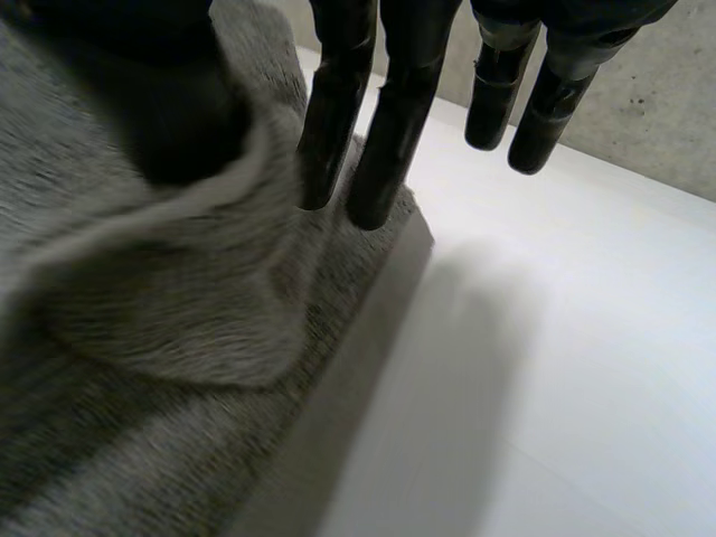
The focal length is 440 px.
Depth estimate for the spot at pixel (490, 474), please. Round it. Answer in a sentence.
The spot at pixel (490, 474) has a depth from the camera of 23 cm.
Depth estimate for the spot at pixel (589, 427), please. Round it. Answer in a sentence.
The spot at pixel (589, 427) has a depth from the camera of 25 cm.
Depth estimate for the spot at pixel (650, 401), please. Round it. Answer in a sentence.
The spot at pixel (650, 401) has a depth from the camera of 27 cm.
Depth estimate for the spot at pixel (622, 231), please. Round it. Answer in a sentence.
The spot at pixel (622, 231) has a depth from the camera of 42 cm.
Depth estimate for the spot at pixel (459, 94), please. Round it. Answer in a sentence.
The spot at pixel (459, 94) has a depth from the camera of 64 cm.
